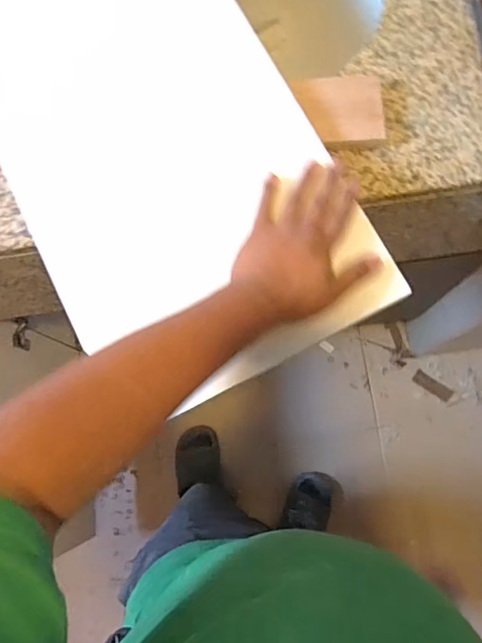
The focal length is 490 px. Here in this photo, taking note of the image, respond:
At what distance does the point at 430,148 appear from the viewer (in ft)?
1.767

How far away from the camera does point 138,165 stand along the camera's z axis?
0.557 meters

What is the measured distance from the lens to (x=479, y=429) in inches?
51.30

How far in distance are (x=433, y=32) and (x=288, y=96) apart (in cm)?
21.1

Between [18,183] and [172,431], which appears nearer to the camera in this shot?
[18,183]

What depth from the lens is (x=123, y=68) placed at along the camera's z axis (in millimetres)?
571

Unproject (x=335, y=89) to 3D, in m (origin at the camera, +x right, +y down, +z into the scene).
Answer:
(0.105, -0.257, 0.540)

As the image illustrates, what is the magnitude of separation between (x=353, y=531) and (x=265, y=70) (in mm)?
1132

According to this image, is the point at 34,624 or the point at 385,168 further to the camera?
the point at 385,168

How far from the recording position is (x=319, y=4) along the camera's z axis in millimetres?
805

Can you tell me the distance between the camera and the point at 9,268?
59.4cm

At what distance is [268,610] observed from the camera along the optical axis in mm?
276

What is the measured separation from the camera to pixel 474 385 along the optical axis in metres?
1.332

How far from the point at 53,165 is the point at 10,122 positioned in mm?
66

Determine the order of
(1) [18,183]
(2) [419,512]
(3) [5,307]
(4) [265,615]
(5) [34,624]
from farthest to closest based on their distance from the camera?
(2) [419,512]
(3) [5,307]
(1) [18,183]
(4) [265,615]
(5) [34,624]

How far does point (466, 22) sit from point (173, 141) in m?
0.374

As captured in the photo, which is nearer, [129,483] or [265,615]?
[265,615]

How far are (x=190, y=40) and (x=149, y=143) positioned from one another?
4.90 inches

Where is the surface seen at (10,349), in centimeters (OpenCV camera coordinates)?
(-40.9, 5.0, 88.7)

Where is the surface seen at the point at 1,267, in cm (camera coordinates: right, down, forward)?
(-28.3, -6.3, 59.1)

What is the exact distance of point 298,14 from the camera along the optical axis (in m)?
0.797

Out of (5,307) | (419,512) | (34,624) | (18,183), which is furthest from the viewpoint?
(419,512)

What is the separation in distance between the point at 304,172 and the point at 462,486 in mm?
1170
